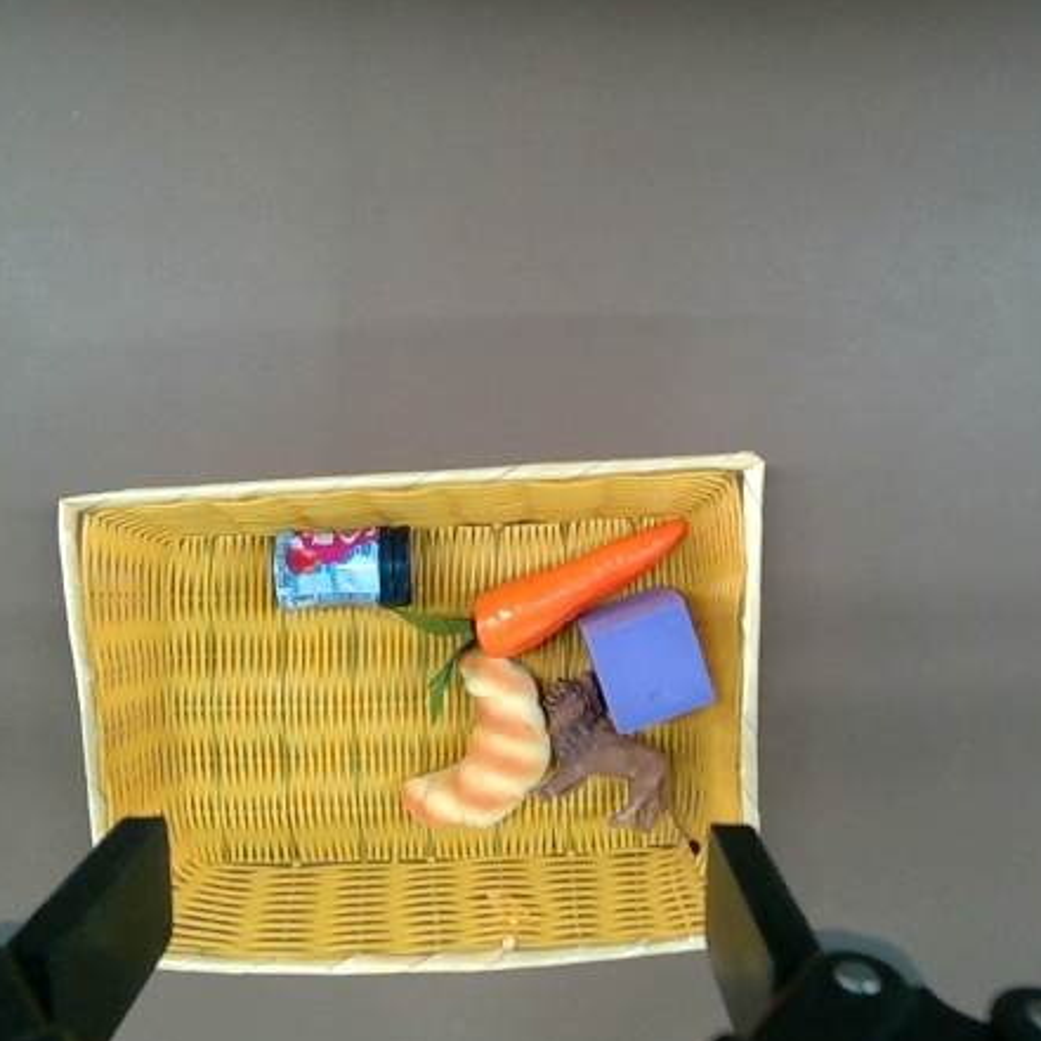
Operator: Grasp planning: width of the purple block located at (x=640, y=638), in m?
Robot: About 0.060 m
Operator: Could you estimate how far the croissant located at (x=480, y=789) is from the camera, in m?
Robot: About 0.550 m
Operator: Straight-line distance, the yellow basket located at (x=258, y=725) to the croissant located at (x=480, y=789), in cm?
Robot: About 14.7 cm
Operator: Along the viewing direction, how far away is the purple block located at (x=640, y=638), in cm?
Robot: About 52.6 cm
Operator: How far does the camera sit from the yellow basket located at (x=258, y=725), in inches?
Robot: About 22.7 in
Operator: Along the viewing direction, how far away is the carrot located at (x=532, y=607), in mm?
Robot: About 535 mm
